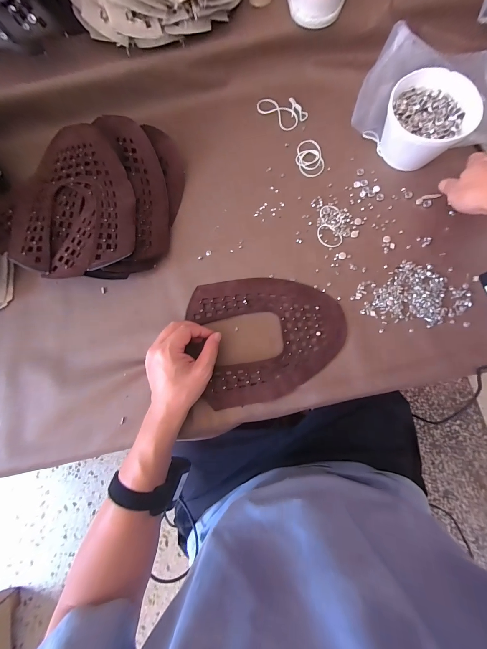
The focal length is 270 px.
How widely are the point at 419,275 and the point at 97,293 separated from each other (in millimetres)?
518

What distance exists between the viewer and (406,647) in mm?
196

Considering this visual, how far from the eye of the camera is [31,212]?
41.9 centimetres

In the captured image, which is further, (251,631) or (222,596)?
(222,596)

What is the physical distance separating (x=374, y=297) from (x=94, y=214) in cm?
45.5

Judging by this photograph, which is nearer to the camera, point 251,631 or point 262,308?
point 251,631

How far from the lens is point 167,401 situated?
0.36 m

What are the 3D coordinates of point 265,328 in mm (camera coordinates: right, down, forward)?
(35, 6, 421)

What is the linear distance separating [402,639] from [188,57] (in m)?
0.76

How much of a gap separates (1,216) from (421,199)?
0.67m

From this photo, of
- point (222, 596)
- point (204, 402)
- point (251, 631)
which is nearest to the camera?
point (251, 631)

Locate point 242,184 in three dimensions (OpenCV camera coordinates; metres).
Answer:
(-0.002, -0.242, 0.468)

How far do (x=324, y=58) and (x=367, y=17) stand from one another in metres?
0.08

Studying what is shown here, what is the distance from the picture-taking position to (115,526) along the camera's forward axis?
0.34m

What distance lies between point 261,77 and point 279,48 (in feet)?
0.16

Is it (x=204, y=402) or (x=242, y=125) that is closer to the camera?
(x=204, y=402)

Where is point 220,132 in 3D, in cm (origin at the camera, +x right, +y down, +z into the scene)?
(-4.1, -34.1, 48.0)

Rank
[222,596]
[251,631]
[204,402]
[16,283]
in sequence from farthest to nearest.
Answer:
[16,283] > [204,402] > [222,596] > [251,631]

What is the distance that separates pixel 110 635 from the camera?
0.884 ft

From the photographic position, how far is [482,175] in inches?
13.06

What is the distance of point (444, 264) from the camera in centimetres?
42.4

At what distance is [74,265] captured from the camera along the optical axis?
41.2 cm

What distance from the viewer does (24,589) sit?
37.49 inches
